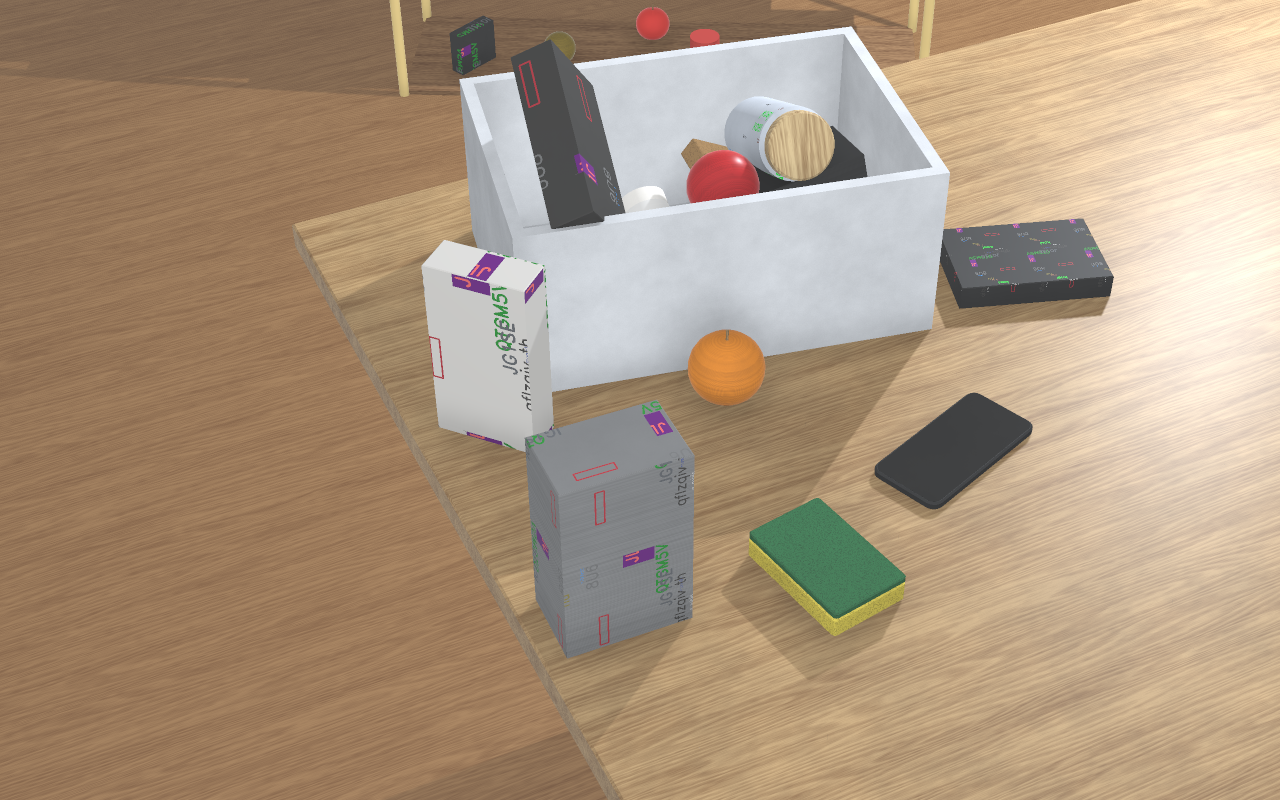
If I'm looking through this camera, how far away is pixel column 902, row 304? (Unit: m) 1.66 m
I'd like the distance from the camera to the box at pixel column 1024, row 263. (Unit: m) 1.72 m
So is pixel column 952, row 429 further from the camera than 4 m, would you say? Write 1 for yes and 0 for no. 0
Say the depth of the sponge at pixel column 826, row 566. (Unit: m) 1.42 m
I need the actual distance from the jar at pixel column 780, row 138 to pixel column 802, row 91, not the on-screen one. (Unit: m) 0.23 m
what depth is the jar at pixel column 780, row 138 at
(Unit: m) 1.58 m
